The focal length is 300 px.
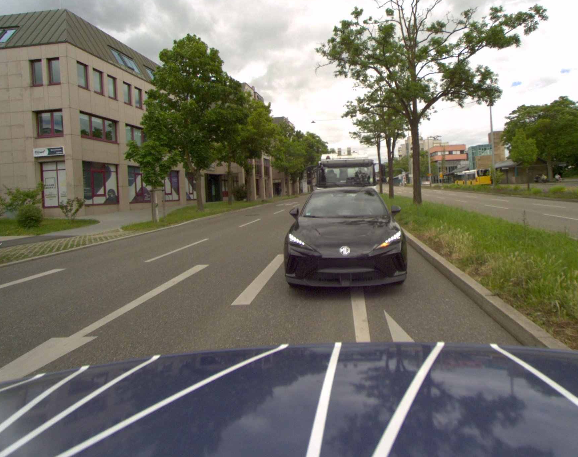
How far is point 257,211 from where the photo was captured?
22945 millimetres

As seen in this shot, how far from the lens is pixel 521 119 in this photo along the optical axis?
128ft

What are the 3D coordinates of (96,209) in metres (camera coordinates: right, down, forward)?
(-12.93, -1.50, 23.57)

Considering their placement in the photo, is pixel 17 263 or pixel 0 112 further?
pixel 0 112

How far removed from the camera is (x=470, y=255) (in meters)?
5.08

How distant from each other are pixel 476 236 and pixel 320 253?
429cm

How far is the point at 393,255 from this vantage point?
159 inches

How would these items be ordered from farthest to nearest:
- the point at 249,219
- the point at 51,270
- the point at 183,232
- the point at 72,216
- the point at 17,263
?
the point at 72,216 → the point at 249,219 → the point at 183,232 → the point at 17,263 → the point at 51,270

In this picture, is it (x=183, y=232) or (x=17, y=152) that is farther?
(x=17, y=152)

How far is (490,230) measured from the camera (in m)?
7.55

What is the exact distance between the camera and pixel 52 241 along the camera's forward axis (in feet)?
45.7

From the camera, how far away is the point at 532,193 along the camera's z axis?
21.9m

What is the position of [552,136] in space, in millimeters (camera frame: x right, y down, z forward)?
(38264, -13048, 36900)

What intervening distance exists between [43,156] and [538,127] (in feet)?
175

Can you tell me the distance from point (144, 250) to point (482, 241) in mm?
9109

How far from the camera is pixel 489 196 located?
87.7 ft

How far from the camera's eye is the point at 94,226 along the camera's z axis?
17.7m

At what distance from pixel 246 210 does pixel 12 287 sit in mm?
16733

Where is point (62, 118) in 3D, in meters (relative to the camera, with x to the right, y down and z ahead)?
(-13.88, -7.06, 21.10)

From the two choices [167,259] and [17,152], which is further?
[17,152]

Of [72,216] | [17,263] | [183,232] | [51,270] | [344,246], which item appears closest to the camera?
[344,246]

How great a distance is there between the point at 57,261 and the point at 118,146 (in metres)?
18.6

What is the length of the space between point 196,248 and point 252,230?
3.39 m
